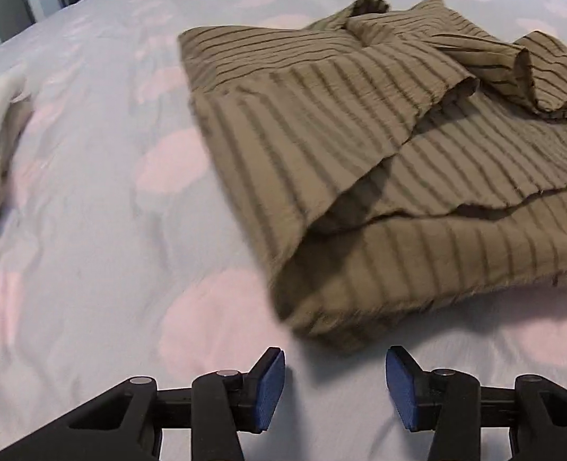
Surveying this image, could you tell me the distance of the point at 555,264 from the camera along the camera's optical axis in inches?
5.60

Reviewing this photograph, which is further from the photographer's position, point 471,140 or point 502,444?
point 471,140

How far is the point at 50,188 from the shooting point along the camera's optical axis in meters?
0.277

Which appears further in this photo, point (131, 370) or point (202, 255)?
point (202, 255)

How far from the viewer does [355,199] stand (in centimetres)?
16.5

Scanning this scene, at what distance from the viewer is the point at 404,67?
220mm

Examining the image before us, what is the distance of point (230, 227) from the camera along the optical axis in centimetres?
21.6

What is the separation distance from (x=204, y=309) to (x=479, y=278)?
0.126 m

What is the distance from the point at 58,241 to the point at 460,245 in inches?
9.45

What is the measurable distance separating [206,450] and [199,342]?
11.3 centimetres

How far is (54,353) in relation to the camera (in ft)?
0.591

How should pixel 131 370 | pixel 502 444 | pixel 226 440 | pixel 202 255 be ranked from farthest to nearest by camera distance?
pixel 202 255 > pixel 131 370 > pixel 502 444 > pixel 226 440

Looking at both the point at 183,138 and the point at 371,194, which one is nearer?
the point at 371,194

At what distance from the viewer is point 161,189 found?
0.811 feet

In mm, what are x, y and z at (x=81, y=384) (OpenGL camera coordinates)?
(-103, -73, -166)

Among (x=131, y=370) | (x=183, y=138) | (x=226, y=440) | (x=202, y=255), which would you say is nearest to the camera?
(x=226, y=440)

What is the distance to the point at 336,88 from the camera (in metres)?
0.223

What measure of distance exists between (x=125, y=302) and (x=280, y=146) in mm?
113

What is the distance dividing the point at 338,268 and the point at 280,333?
0.042 metres

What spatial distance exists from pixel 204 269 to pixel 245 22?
36.6cm

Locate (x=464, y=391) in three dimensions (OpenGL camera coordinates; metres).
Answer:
(0.041, -0.037, -0.079)

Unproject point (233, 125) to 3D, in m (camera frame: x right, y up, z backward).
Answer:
(-0.028, 0.056, -0.205)

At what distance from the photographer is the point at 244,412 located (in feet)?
0.291
